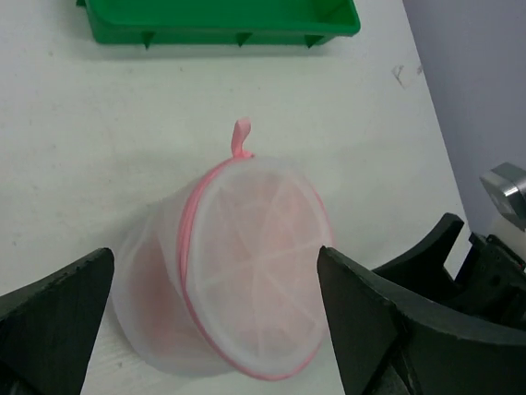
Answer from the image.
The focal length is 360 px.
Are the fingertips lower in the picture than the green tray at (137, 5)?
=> yes
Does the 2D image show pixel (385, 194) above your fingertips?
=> yes
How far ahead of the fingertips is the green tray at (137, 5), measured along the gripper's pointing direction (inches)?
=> 13.3
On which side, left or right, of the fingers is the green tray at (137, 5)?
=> left
